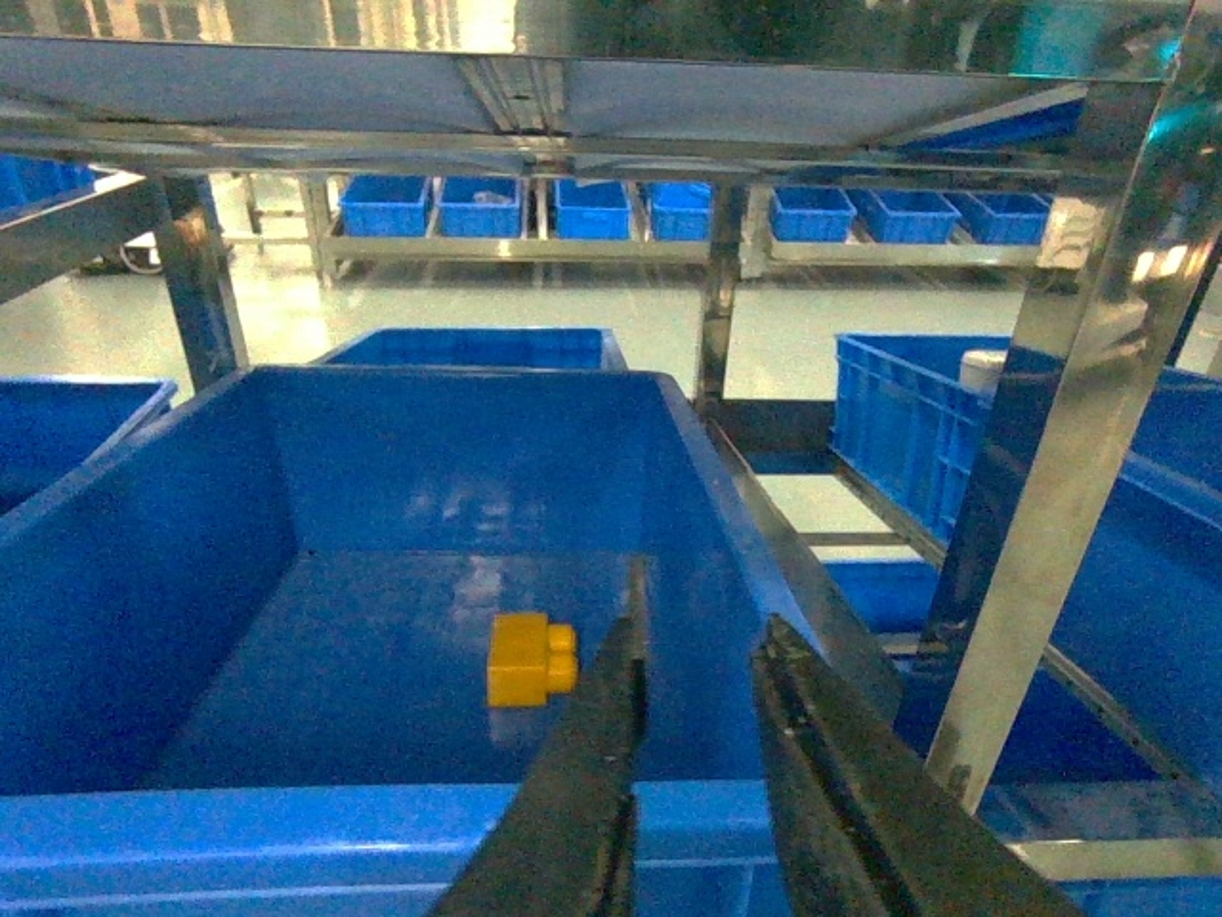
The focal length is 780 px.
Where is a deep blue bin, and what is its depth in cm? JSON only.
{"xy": [520, 348], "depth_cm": 106.0}
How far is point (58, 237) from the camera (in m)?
0.709
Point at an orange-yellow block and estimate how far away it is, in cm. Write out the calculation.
Position in the image: (531, 654)
Edge pixels: (532, 612), (532, 705)
Size in the image = 705 - 612 = 93 px
Physical size ~ 6.3 cm
Depth = focal length * physical size / size in the image = 780 * 6.3 / 93 = 52.8 cm
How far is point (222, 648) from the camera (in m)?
0.531
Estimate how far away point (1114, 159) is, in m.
0.246
